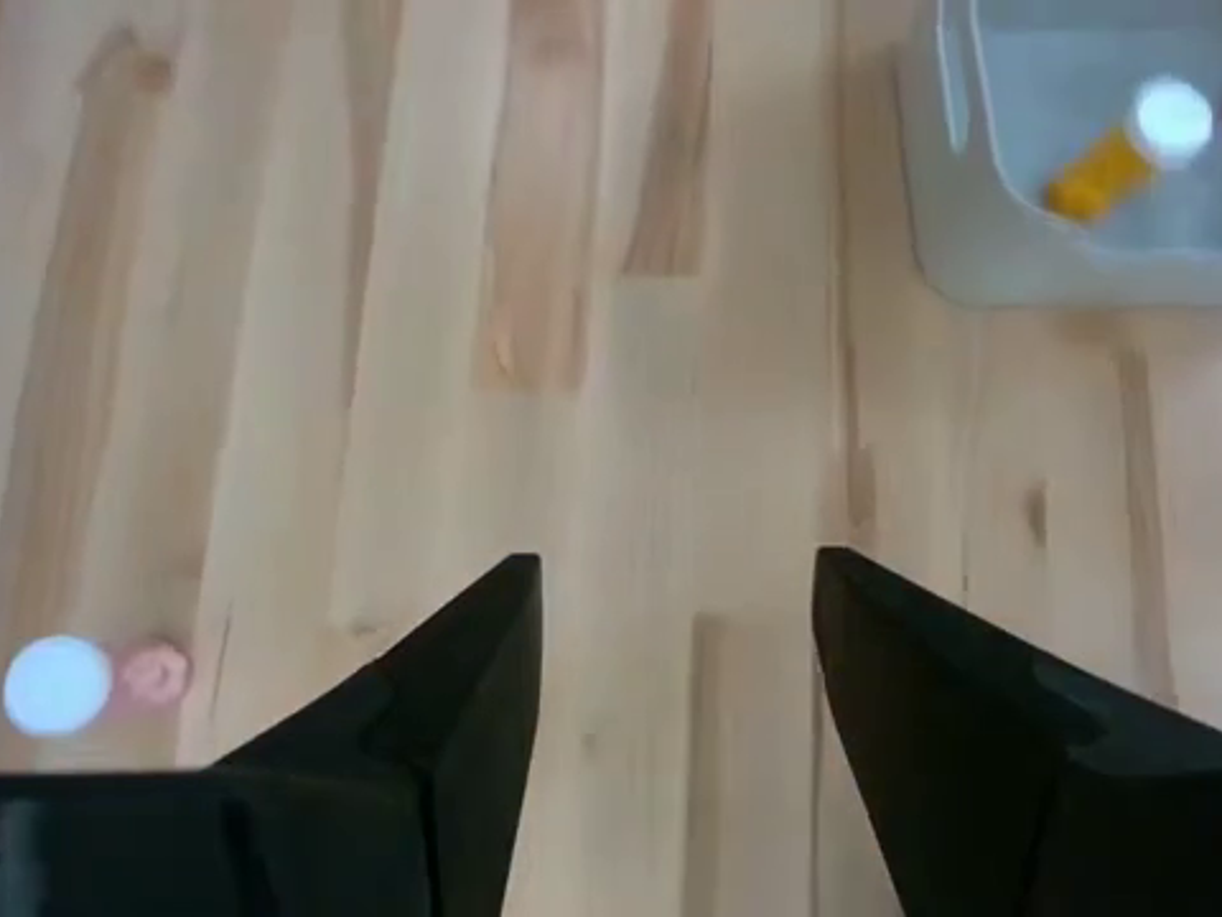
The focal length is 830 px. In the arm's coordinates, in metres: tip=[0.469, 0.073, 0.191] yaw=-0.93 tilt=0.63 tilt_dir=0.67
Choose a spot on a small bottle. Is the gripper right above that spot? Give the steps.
Small bottle: at (1157, 143)
Going straight down, the gripper lands at: (657, 649)
Offset right in the picture ≈ 0.167 m
Offset up in the picture ≈ 0.161 m
Picture right, in the arm's axes = (cos(yaw), sin(yaw)) = (cos(-0.93), sin(-0.93)) = (0.598, -0.802)
Picture up, in the arm's axes = (-sin(yaw), cos(yaw)) = (0.802, 0.598)
Move = offset right × picture right + offset up × picture up = 0.167 × (0.598, -0.802) + 0.161 × (0.802, 0.598) = (0.229, -0.038) m
New position = tip + move = (0.469, 0.073) + (0.229, -0.038) = (0.698, 0.035) m
Distance to move = √(0.229² + (-0.038)²) = 0.232 m
Lined up (within 0.02 m)? 0.232 ≥ 0.02, so no
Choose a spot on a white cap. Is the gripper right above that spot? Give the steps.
White cap: at (57, 678)
Going straight down, the gripper lands at: (657, 649)
Offset right in the picture ≈ -0.170 m
Offset up in the picture ≈ -0.012 m
Picture right, in the arm's axes = (cos(yaw), sin(yaw)) = (cos(-0.93), sin(-0.93)) = (0.598, -0.802)
Picture up, in the arm's axes = (-sin(yaw), cos(yaw)) = (0.802, 0.598)
Move = offset right × picture right + offset up × picture up = -0.170 × (0.598, -0.802) + (-0.012) × (0.802, 0.598) = (-0.111, 0.129) m
New position = tip + move = (0.469, 0.073) + (-0.111, 0.129) = (0.358, 0.202) m
Distance to move = √((-0.111)² + 0.129²) = 0.170 m
Lined up (within 0.02 m)? 0.170 ≥ 0.02, so no
